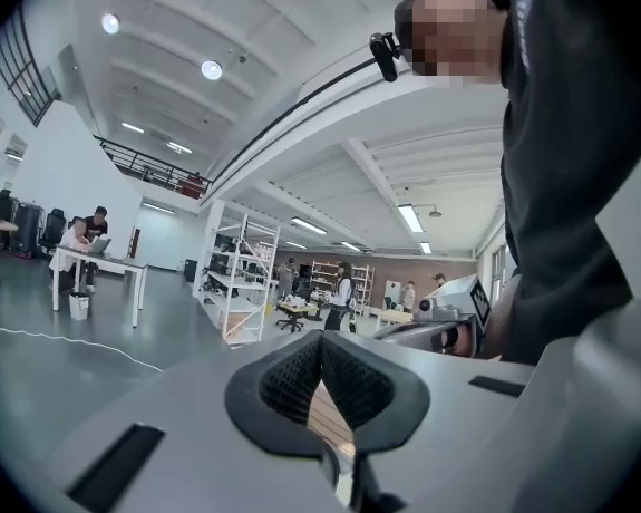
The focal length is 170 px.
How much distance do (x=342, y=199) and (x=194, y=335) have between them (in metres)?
3.39

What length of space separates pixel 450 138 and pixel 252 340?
3701 mm

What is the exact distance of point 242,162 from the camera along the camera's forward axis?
2491mm

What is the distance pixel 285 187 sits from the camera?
3.17m

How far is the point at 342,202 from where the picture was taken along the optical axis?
3.42 m

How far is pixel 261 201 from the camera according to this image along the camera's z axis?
415.0cm

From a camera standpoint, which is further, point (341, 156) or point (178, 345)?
point (341, 156)

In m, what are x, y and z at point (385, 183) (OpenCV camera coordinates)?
(0.948, -1.064, 2.249)

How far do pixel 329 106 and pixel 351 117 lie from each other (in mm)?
408

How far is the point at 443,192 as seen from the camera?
2244mm

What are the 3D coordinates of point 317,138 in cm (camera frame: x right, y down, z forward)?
(-3.1, -116.0, 144.7)

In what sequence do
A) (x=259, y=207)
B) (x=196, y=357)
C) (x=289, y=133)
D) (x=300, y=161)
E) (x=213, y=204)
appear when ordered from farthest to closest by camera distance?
(x=259, y=207) > (x=213, y=204) > (x=300, y=161) > (x=289, y=133) > (x=196, y=357)

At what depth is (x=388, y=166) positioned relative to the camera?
2.03 meters

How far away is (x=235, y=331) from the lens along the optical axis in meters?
2.44

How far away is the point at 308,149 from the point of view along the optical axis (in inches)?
64.16

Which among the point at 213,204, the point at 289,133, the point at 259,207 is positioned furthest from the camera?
the point at 259,207

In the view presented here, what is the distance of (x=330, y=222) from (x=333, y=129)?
3.19 m

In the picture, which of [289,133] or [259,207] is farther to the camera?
[259,207]

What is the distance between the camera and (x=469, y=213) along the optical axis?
259.0cm

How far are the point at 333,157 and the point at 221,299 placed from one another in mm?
2869

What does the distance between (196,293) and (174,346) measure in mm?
2300

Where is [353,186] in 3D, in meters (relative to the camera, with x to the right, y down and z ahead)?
(0.581, -1.205, 2.744)

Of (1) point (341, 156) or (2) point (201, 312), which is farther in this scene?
(2) point (201, 312)
